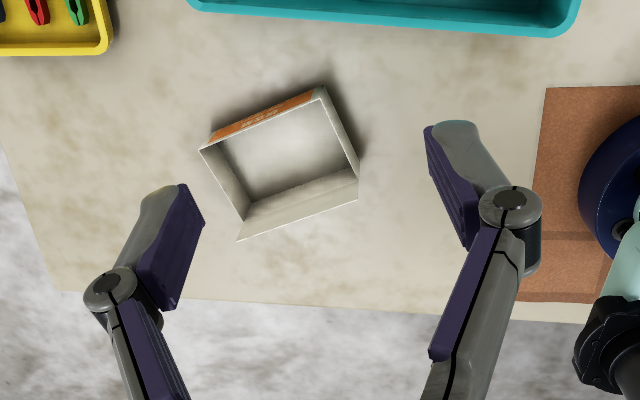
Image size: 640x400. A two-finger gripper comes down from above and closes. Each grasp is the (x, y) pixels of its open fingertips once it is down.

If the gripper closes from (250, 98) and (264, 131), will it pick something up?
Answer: Yes

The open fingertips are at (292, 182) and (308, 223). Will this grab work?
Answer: Yes

